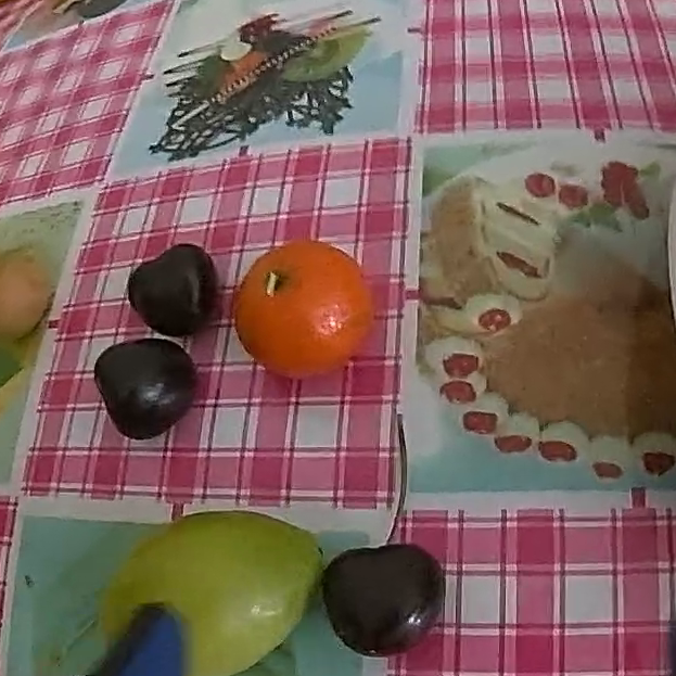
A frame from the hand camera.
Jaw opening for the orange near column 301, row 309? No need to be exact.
Approx. 3 centimeters.
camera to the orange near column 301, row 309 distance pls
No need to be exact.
Approx. 16 centimeters.
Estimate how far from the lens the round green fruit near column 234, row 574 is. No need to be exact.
Approx. 13 centimeters.
